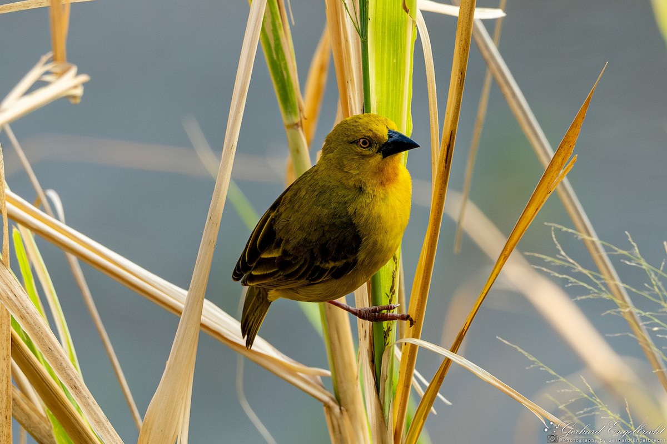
Pick the farther one: the bird perched on stalk or the tan dried grass blade at (x=76, y=279).
the tan dried grass blade
what is distance of point (x=374, y=148) to the camera
approximately 37.7 centimeters
Tell me the distance between the camera and point (x=395, y=39).
approximately 35.1 centimeters
How far into the scene is point (x=372, y=111), counting from the camera?
approximately 36.4 centimeters
